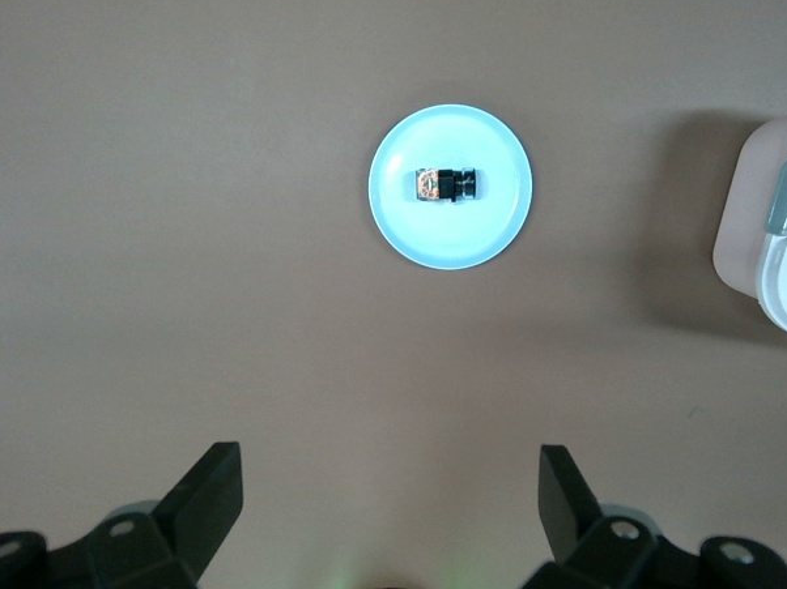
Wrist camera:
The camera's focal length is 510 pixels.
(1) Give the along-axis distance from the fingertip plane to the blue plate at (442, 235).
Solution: 44.1 cm.
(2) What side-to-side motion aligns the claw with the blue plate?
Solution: Right: 3.3 cm.
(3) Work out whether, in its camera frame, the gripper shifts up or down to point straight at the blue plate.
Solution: Up.
